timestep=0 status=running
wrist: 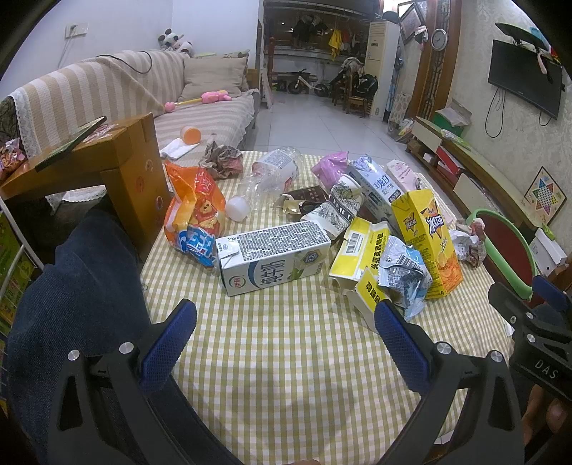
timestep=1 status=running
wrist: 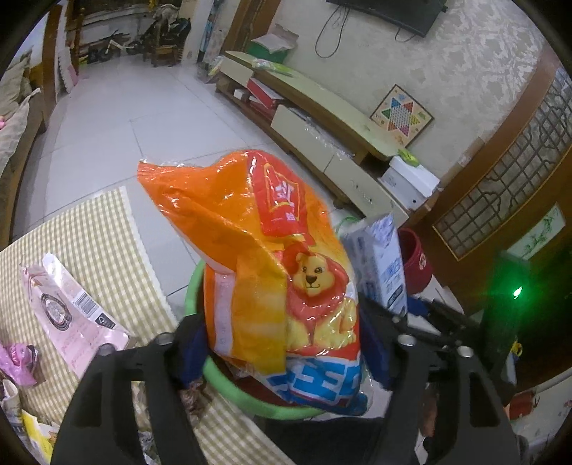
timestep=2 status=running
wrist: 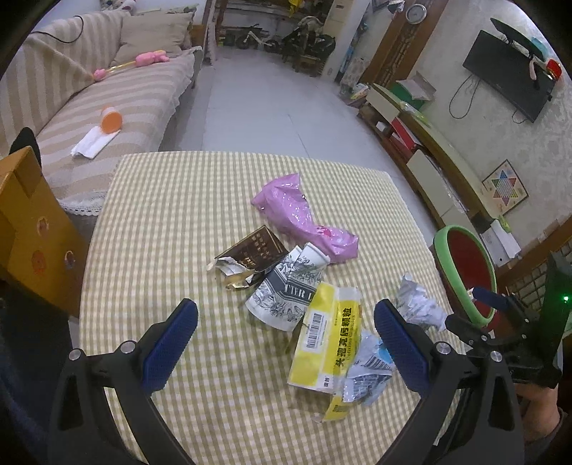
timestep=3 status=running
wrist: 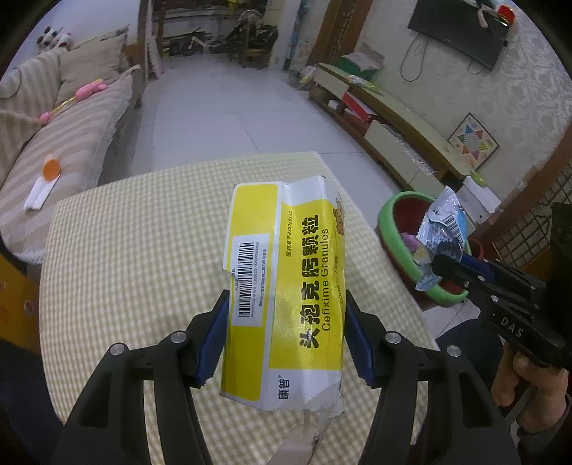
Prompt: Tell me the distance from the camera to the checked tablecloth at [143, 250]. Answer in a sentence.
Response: The photo places the checked tablecloth at [143, 250] at a depth of 0.237 meters.

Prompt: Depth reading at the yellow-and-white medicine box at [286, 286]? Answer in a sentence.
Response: The camera sees the yellow-and-white medicine box at [286, 286] at a depth of 0.095 meters.

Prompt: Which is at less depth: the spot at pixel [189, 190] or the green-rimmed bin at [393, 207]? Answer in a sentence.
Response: The spot at pixel [189, 190] and the green-rimmed bin at [393, 207] differ in depth, and the closer of them is the spot at pixel [189, 190].

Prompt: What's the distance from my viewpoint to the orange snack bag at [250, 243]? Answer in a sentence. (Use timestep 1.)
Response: Looking through the camera, the orange snack bag at [250, 243] is about 0.074 meters away.

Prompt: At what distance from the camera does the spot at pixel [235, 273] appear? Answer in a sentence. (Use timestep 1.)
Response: The estimated depth of the spot at pixel [235, 273] from the camera is 0.078 meters.

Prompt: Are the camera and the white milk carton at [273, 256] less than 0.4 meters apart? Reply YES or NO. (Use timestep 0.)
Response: YES

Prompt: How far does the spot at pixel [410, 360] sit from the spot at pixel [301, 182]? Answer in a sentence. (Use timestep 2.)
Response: In the real scene, the spot at pixel [301, 182] and the spot at pixel [410, 360] are separated by 0.313 meters, point to point.

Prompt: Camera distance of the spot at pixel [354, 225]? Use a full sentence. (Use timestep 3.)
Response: The camera's distance to the spot at pixel [354, 225] comes out to 0.343 meters.

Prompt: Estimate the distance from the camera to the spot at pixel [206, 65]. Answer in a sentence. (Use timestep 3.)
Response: The camera sees the spot at pixel [206, 65] at a depth of 2.124 meters.

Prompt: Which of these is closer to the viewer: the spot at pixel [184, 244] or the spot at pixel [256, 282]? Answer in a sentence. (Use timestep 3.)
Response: Between the spot at pixel [184, 244] and the spot at pixel [256, 282], the lens is nearest to the spot at pixel [256, 282].

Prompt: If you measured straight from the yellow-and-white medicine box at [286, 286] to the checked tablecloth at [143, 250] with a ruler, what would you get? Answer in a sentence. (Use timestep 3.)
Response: Going straight from the yellow-and-white medicine box at [286, 286] to the checked tablecloth at [143, 250] covers 0.232 meters.

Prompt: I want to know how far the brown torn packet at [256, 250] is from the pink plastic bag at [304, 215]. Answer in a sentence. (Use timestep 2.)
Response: The distance from the brown torn packet at [256, 250] to the pink plastic bag at [304, 215] is 0.072 meters.

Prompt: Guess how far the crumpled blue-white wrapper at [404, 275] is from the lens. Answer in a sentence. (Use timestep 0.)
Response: The depth of the crumpled blue-white wrapper at [404, 275] is 0.195 meters.

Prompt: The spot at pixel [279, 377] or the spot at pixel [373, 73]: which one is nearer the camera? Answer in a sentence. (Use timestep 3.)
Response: Between the spot at pixel [279, 377] and the spot at pixel [373, 73], the one more in the foreground is the spot at pixel [279, 377].

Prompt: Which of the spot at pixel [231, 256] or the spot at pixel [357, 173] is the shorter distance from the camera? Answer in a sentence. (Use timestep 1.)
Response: Of the spot at pixel [231, 256] and the spot at pixel [357, 173], nearest the camera position is the spot at pixel [231, 256].

